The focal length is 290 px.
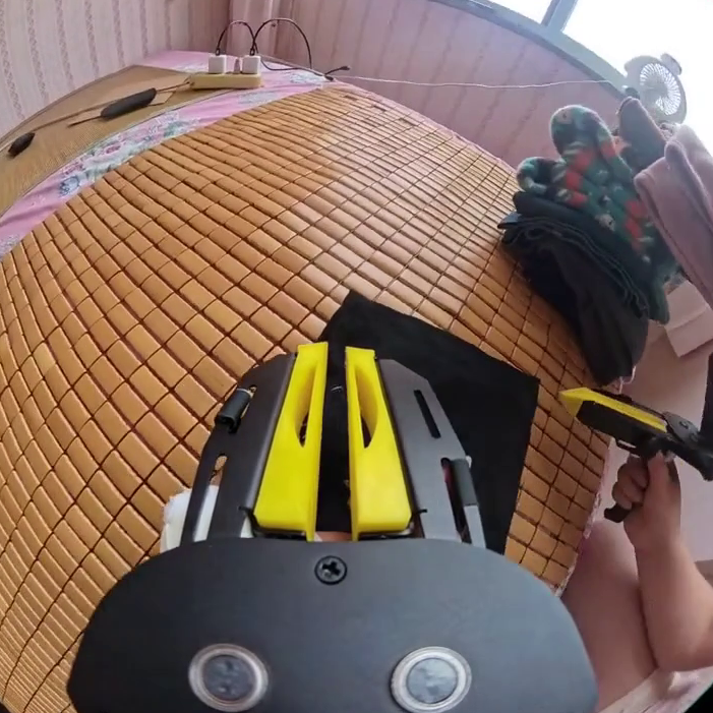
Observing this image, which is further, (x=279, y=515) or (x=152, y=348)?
(x=152, y=348)

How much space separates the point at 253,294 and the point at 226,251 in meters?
0.07

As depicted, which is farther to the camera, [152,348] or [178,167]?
[178,167]

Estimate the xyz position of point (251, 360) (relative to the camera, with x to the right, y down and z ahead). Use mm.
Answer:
(-91, 4, 237)

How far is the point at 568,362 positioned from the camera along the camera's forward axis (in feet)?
1.04

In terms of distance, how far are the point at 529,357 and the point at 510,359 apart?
0.03 meters

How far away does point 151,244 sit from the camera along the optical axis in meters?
0.26

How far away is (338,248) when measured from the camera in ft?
1.02

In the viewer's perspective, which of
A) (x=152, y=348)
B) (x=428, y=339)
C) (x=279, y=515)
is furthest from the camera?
(x=428, y=339)

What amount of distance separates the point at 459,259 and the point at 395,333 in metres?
0.15

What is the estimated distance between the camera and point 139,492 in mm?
175

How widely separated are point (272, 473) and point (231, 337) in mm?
199

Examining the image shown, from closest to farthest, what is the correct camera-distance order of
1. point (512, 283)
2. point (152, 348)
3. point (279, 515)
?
1. point (279, 515)
2. point (152, 348)
3. point (512, 283)

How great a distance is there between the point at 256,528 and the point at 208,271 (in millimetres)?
274

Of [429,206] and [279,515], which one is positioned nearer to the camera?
[279,515]

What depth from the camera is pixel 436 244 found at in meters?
0.35

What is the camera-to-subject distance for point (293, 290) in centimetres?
27.4

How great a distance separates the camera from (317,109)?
485mm

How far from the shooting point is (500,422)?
26.5 centimetres

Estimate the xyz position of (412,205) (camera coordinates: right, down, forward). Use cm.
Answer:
(8.5, -22.1, 38.3)

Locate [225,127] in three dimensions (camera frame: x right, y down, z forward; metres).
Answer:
(-0.244, -0.430, 0.396)

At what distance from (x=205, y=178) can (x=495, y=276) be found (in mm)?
428

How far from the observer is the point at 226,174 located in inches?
13.17
